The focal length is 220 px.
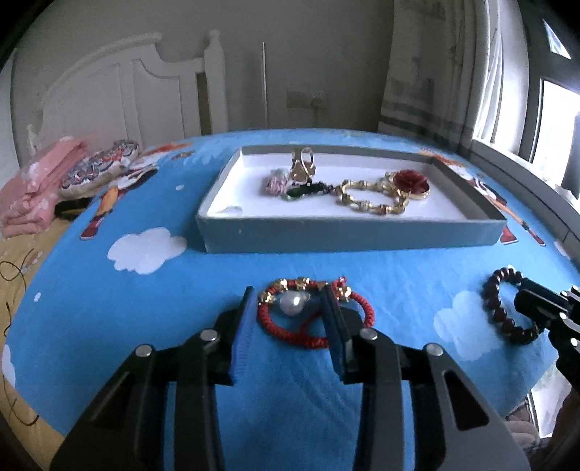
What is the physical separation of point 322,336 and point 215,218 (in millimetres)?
99

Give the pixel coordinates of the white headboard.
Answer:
(120,95)

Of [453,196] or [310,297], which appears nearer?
[310,297]

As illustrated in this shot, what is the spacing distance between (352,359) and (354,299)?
0.211 feet

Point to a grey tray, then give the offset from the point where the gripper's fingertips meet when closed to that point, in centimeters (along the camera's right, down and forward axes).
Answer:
[347, 231], offset (4.1, -4.0, 2.1)

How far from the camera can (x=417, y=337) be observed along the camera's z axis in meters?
0.107

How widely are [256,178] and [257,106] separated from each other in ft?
2.509

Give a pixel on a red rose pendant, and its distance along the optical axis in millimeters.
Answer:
(411, 180), 228 millimeters

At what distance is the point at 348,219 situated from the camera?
144mm

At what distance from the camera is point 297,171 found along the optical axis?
0.247 m

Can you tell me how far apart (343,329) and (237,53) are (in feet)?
3.372

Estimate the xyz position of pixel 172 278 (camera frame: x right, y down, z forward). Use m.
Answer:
(-0.085, 0.029, 0.145)

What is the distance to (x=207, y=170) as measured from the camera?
0.992 feet

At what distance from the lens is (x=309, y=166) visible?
254 mm

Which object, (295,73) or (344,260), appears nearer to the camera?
(344,260)

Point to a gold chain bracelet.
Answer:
(370, 203)

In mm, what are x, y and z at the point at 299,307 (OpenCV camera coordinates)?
(6, 38, 121)

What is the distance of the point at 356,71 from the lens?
75.3 centimetres

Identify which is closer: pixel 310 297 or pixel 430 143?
pixel 310 297

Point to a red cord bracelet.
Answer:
[312,322]

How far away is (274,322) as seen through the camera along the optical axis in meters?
0.120

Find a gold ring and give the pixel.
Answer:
[303,165]

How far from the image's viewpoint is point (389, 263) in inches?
6.12
